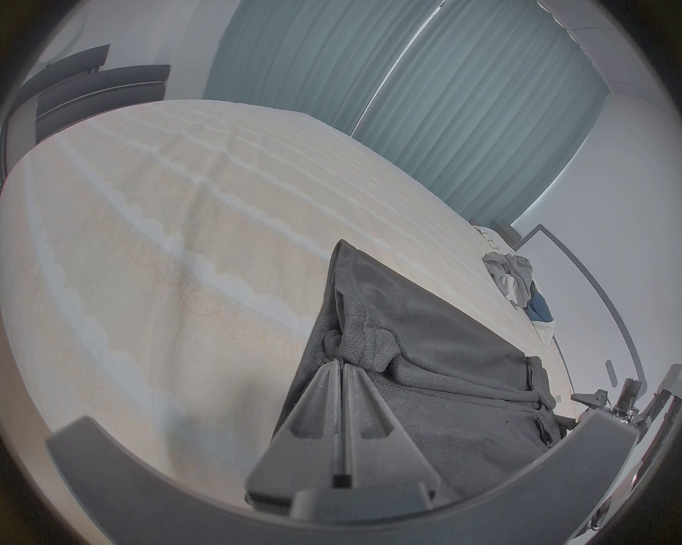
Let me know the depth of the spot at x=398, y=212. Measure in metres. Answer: around 0.362 meters
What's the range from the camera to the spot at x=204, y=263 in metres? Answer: around 0.104 meters
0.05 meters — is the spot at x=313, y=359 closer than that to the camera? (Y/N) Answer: N
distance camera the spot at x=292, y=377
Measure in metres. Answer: around 0.090 meters
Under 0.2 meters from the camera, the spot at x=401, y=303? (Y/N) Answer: Y
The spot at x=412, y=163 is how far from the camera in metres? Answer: around 1.352 meters
